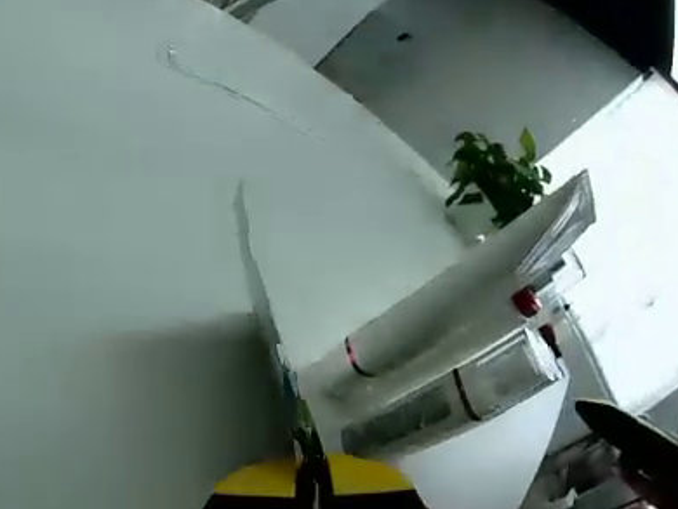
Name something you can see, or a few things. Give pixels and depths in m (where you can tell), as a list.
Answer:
- thin white sheet [259,299]
- tube [445,317]: 0.176 m
- potted plant [496,178]: 0.938 m
- round white table [56,376]: 0.106 m
- bottle [465,393]: 0.156 m

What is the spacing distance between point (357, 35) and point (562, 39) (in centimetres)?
211.3

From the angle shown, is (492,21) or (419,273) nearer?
(419,273)

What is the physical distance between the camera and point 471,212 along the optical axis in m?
0.986

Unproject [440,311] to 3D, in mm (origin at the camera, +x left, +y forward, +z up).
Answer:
(-51, 176, -28)

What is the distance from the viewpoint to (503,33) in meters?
2.571

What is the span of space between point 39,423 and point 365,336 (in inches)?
6.42

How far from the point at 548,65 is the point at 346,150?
2.756 metres

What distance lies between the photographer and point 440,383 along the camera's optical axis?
16.6cm

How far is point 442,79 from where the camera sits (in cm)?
285.8

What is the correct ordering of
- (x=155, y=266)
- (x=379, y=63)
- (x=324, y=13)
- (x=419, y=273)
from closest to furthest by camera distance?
(x=155, y=266)
(x=419, y=273)
(x=324, y=13)
(x=379, y=63)

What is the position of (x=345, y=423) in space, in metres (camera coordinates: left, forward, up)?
(-0.005, 0.206, -0.102)

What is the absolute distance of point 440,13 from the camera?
294.2 centimetres

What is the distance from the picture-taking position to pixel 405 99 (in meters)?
3.049

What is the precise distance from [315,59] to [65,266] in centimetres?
322.6

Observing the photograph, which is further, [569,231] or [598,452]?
[598,452]

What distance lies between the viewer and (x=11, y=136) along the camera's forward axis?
14.4cm

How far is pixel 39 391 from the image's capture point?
96 millimetres
